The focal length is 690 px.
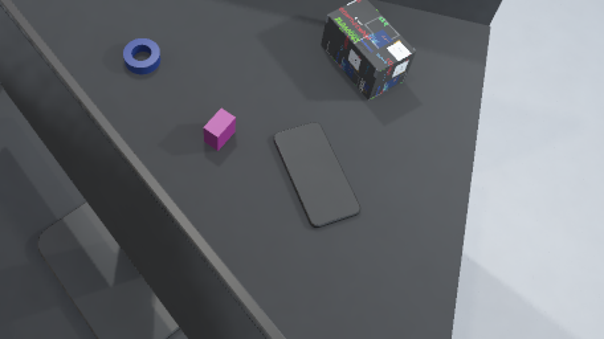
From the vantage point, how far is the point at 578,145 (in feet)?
6.84

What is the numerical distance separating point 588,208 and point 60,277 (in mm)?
1551

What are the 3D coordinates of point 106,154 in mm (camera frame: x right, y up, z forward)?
(-158, 12, 548)

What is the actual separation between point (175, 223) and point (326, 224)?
501 millimetres

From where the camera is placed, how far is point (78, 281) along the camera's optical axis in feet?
2.91

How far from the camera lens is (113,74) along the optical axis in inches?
41.32

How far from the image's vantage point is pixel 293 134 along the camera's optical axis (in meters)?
1.02

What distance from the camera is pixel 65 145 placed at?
0.72 meters

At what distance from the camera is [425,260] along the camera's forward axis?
96.6 centimetres

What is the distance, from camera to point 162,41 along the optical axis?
108.8 centimetres

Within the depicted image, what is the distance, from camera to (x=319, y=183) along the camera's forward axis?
0.99 m

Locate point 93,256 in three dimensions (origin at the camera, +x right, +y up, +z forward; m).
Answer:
(-0.277, -0.116, 0.905)

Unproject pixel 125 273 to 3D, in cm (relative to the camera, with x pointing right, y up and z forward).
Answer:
(-23.2, -13.7, 90.0)

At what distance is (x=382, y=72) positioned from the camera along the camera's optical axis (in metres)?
1.01
